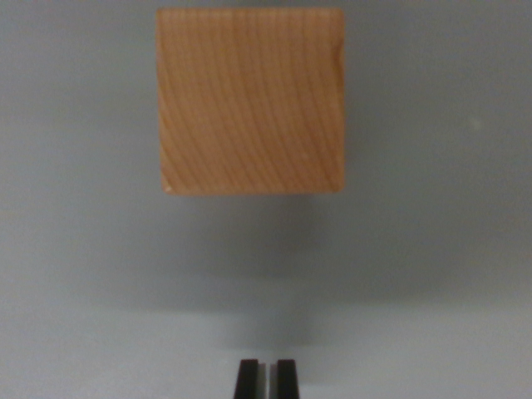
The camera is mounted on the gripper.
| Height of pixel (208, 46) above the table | 0.04 m |
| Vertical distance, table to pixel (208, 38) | 0.04 m |
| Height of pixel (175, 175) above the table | 0.04 m |
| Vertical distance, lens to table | 0.16 m |
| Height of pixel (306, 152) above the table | 0.04 m |
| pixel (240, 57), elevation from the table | 0.04 m |
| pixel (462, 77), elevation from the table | 0.00 m |
